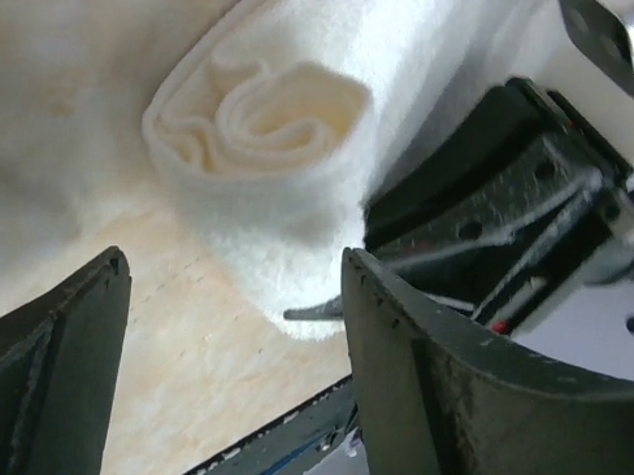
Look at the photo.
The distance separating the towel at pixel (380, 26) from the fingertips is 8.7 cm.
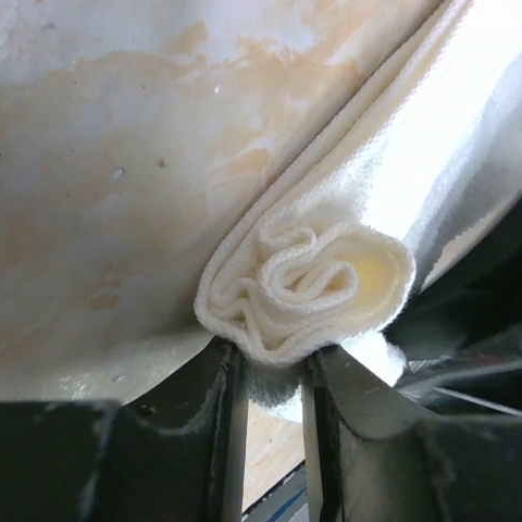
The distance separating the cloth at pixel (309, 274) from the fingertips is 3.0 cm.
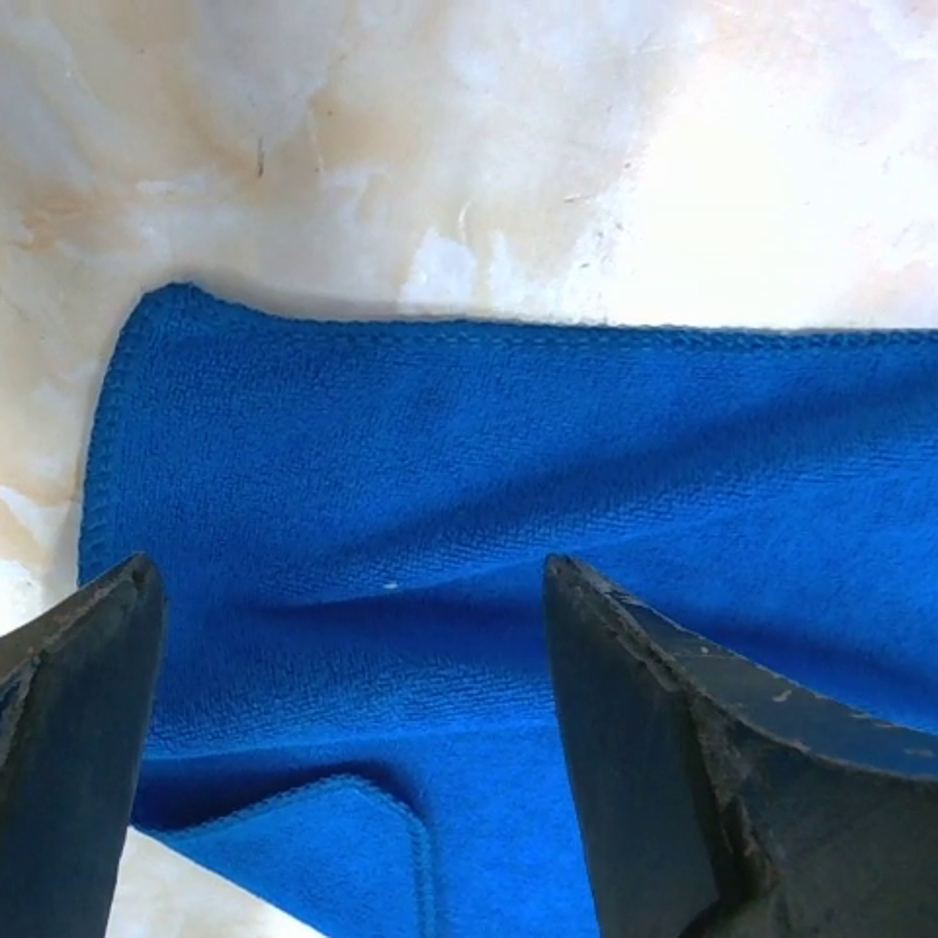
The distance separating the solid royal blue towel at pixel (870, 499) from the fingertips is 12.7 cm.
